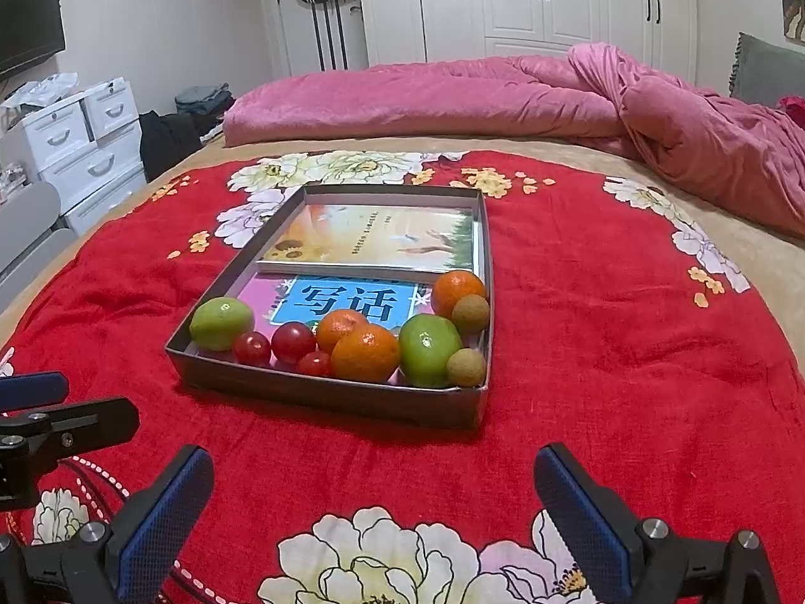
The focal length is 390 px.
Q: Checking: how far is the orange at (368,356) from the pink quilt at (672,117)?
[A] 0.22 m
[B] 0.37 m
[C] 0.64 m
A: C
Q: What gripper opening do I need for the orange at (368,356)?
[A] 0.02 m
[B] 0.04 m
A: B
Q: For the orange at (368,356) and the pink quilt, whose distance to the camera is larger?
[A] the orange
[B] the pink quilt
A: B
